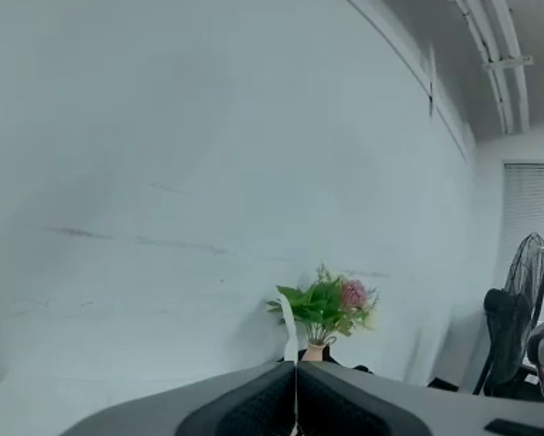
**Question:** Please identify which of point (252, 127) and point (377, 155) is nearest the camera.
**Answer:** point (252, 127)

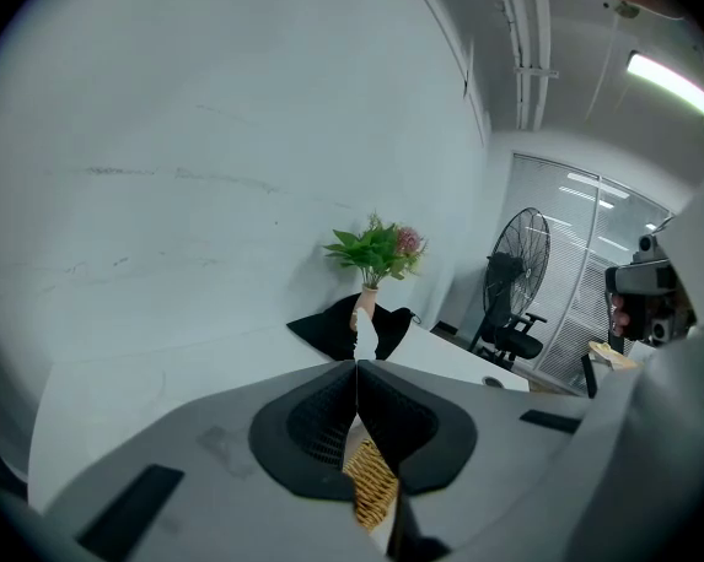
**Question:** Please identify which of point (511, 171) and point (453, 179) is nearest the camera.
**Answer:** point (453, 179)

